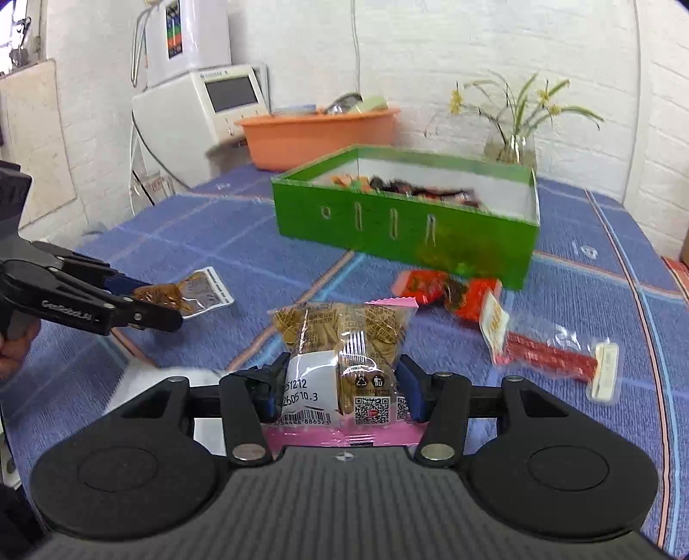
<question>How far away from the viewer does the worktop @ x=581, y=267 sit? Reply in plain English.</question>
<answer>The photo places the worktop @ x=581, y=267 at a depth of 0.293 meters.</answer>
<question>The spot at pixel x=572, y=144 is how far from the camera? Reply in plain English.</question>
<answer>The distance from the camera to the spot at pixel x=572, y=144 is 0.519 meters.</answer>
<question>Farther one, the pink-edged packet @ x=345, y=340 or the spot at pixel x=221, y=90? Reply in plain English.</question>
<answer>In this photo, of the pink-edged packet @ x=345, y=340 and the spot at pixel x=221, y=90, the more distant one is the spot at pixel x=221, y=90.</answer>
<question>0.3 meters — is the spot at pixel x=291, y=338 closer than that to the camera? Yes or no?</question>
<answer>yes</answer>
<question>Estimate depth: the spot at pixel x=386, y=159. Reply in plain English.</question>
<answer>The photo places the spot at pixel x=386, y=159 at a depth of 0.477 meters.</answer>
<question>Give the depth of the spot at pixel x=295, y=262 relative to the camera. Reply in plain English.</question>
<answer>From where the picture was taken, the spot at pixel x=295, y=262 is about 0.332 meters away.</answer>
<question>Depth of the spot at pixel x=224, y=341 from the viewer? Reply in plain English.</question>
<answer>In camera coordinates, the spot at pixel x=224, y=341 has a depth of 0.238 meters.</answer>
